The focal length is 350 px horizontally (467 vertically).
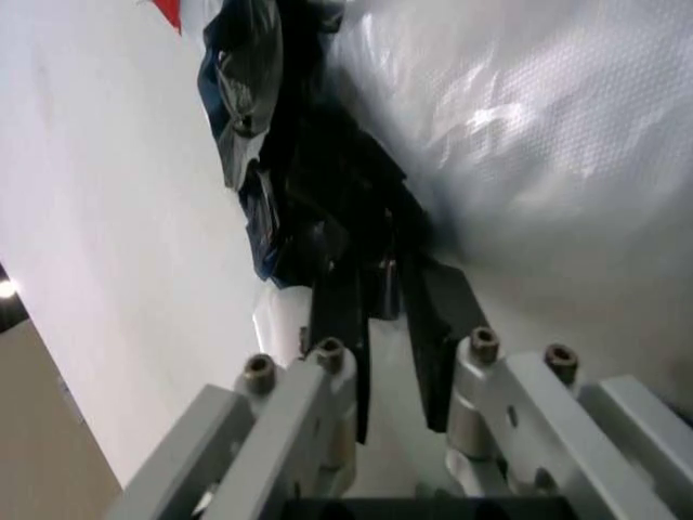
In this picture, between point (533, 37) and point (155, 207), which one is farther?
point (155, 207)

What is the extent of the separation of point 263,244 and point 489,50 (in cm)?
9.4

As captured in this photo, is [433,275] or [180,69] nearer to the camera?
[433,275]

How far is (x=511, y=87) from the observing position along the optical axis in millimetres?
110

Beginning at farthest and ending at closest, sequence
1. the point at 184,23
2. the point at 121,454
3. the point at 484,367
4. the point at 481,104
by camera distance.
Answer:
the point at 121,454
the point at 184,23
the point at 481,104
the point at 484,367

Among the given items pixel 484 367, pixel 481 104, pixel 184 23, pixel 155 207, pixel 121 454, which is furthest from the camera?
pixel 121 454

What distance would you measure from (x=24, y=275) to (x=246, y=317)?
2.168ft

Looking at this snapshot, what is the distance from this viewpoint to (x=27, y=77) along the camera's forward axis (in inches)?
13.99

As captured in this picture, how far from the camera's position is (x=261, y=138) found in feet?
0.420

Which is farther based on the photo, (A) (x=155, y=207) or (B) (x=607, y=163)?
(A) (x=155, y=207)

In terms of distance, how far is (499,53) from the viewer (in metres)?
0.108

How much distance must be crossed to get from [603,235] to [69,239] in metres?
0.523

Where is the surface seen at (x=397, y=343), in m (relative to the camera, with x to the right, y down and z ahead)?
(0.023, 0.025, 0.150)

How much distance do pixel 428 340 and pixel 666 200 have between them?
71mm

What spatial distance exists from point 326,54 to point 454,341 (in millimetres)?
93

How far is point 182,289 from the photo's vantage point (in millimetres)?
285

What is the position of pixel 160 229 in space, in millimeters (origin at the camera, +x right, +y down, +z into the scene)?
(-146, -21, 279)

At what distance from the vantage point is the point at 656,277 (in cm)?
10.1

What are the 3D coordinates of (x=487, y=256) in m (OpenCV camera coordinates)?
(0.053, -0.002, 0.130)

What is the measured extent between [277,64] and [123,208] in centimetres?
25.3

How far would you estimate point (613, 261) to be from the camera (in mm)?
106

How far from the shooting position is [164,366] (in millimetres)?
361

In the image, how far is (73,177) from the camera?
1.185ft
